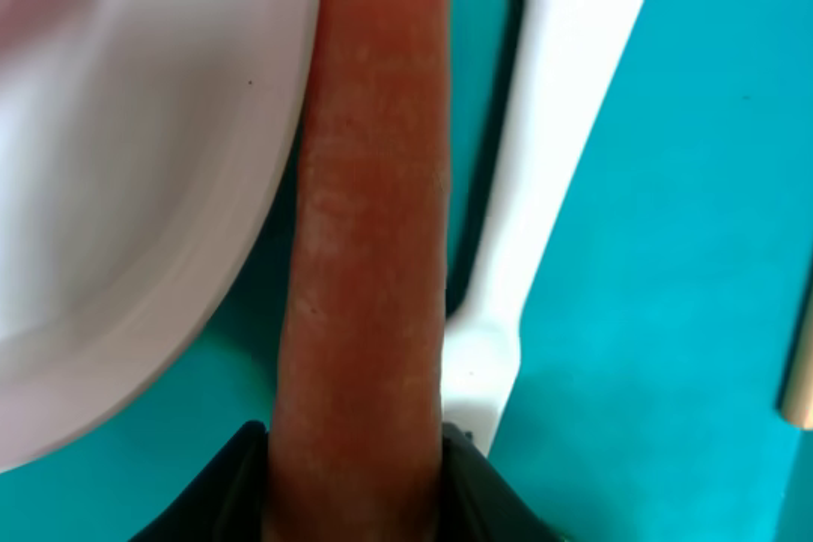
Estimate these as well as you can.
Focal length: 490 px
(1) Which of the image's two halves, left or right, should you print if you want the part of the round white plate at (x=48, y=226) out of the print?
[A] right
[B] left
Solution: [A]
(2) Which word wrongly describes where the long orange carrot at (x=371, y=256) is relative to the white plastic fork at (x=536, y=181), right or left?
[A] right
[B] left
Solution: [A]
(3) To help a person at the camera spot the white plastic fork at (x=536, y=181), should I tell them it's right or left of the long orange carrot at (x=371, y=256)?
[A] right
[B] left
Solution: [A]
